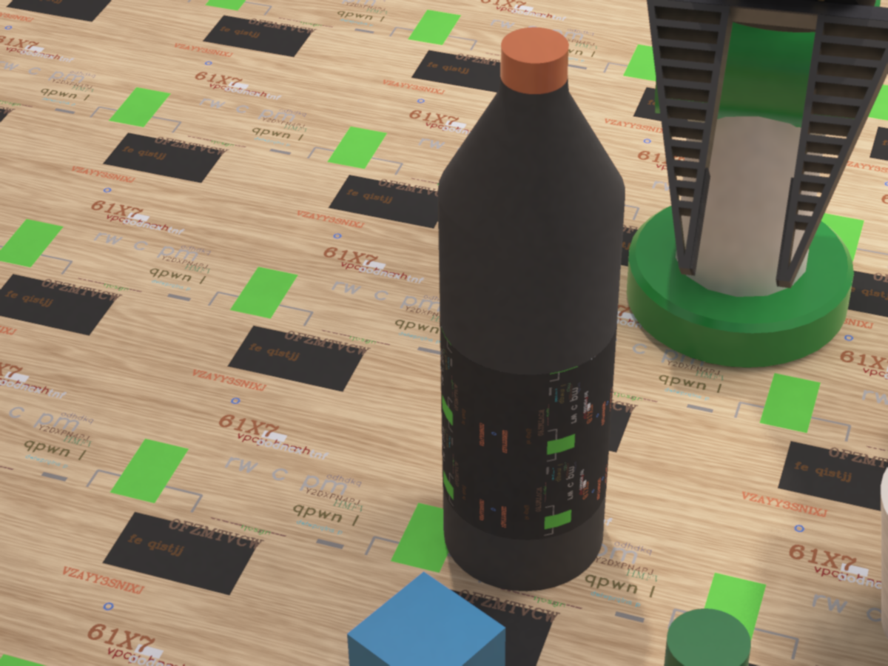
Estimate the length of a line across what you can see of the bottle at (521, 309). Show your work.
Real span ≈ 8.6 cm
Opposite edges: (439, 309), (617, 309)
Span in pixels = 617 - 439 = 178 px
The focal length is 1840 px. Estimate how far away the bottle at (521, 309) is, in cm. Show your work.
Distance = focal length × real span / span in pixels = 1840 × 8.6 / 178 = 88.9 cm
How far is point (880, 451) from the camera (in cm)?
106.0
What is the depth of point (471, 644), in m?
0.885
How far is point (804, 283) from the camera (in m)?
1.121
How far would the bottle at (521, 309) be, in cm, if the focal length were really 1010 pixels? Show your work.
Distance = focal length × real span / span in pixels = 1010 × 8.6 / 178 = 48.8 cm
